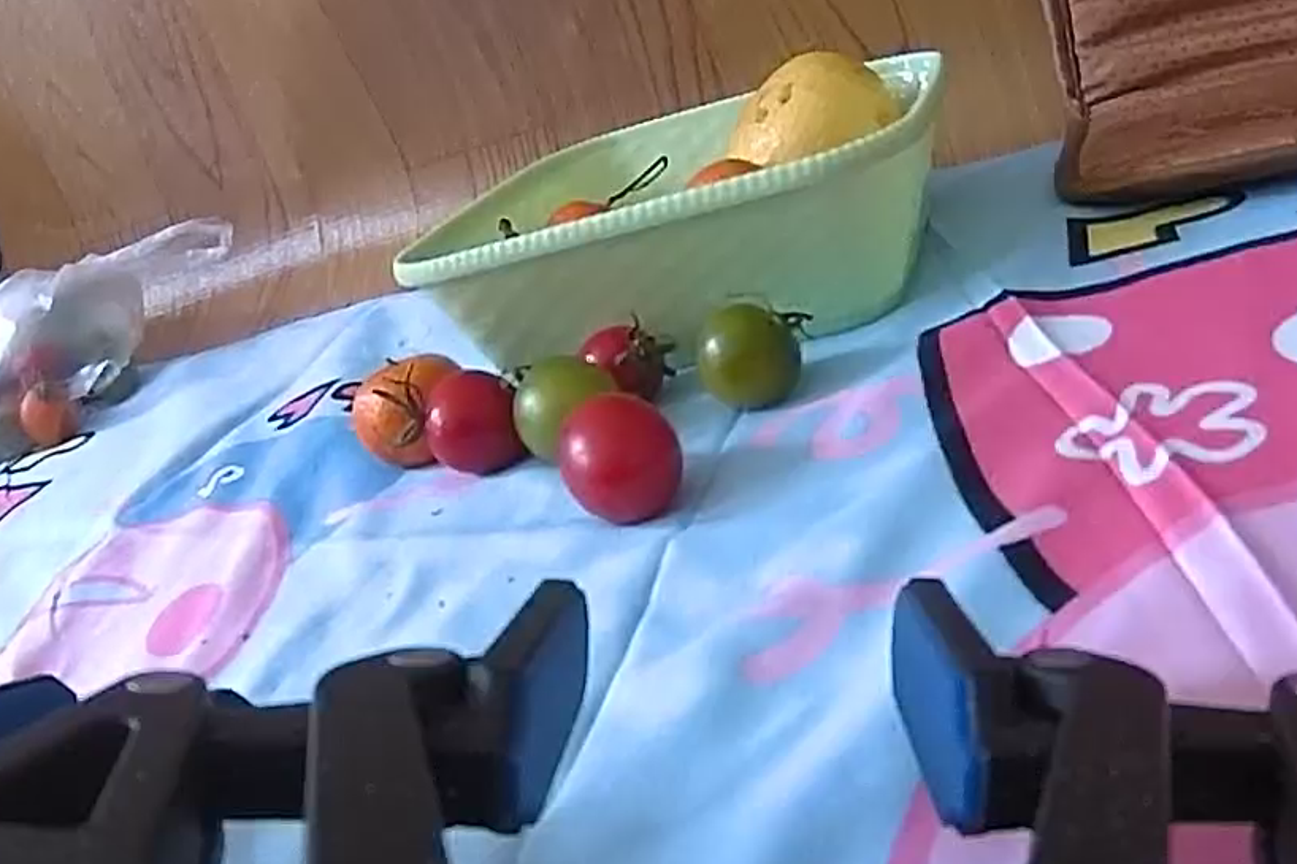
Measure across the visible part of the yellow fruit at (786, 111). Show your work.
Actual size ≈ 5.5 cm
Edge pixels: (735, 129), (880, 79)
Apparent size = √((880 - 735)² + (129 - 79)²) = 153 px
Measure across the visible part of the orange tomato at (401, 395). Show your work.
Actual size ≈ 3.2 cm
Edge pixels: (384, 459), (412, 357)
Apparent size = √((412 - 384)² + (459 - 357)²) = 106 px
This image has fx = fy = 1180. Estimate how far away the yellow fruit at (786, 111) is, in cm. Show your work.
Depth = focal length × actual size / apparent size = 1180 × 5.5 / 153 = 42.4 cm
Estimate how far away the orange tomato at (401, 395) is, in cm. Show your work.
Depth = focal length × actual size / apparent size = 1180 × 3.2 / 106 = 35.6 cm
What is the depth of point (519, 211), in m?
0.450
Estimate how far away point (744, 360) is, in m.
0.300
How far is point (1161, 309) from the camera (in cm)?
28.0
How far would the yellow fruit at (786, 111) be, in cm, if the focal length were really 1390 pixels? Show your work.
Depth = focal length × actual size / apparent size = 1390 × 5.5 / 153 = 50.0 cm
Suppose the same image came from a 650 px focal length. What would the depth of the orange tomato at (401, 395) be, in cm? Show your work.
Depth = focal length × actual size / apparent size = 650 × 3.2 / 106 = 19.6 cm
